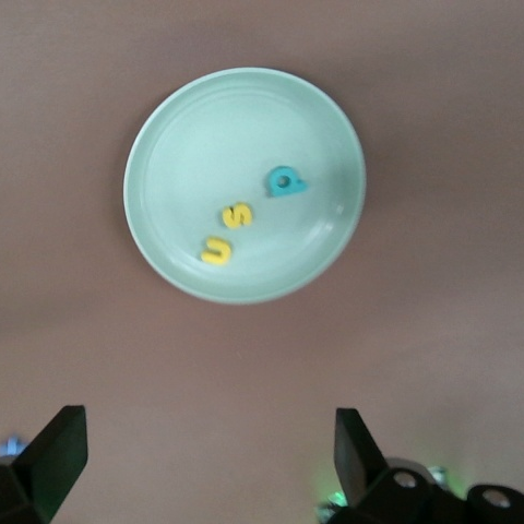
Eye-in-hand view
**Question:** How far ahead of the fingertips, in the direction they point, is the mint-green plate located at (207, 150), in metres?
**Answer:** 0.197 m

**Question:** Relative to my fingertips, how far to the side is the mint-green plate, in metres?
**Answer:** left by 0.016 m

**Question:** which way in the cam pic up or down so the jaws face the mint-green plate
**Answer:** up

